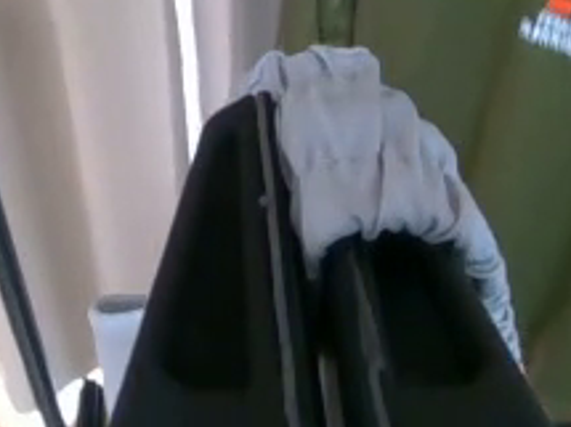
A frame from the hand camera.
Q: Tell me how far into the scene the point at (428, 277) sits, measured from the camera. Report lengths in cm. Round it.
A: 10 cm.
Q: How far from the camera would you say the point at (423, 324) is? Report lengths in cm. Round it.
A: 9 cm.
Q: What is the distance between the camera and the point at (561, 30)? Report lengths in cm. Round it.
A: 56 cm.
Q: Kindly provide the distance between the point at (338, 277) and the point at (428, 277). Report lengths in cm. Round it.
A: 1 cm.
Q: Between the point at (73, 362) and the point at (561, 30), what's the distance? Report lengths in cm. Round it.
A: 83 cm.
